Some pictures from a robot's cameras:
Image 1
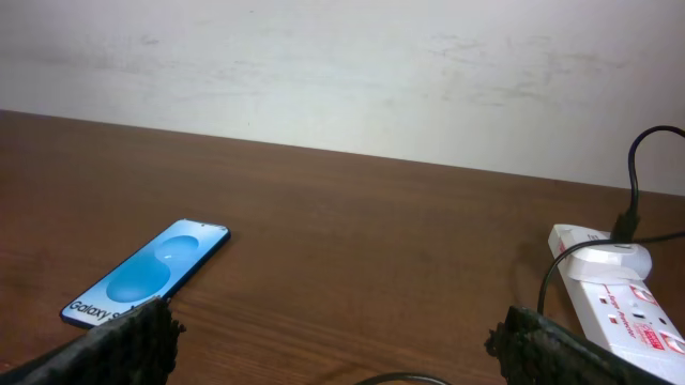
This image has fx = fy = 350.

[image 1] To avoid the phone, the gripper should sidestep right.
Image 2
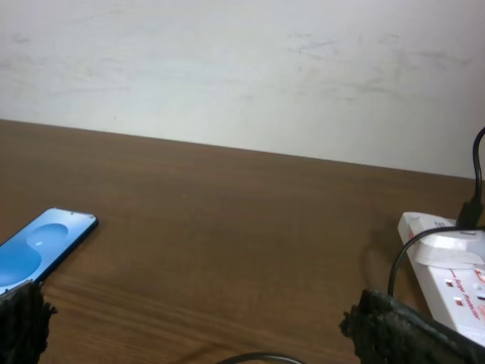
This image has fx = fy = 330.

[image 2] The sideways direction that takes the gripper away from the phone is right.
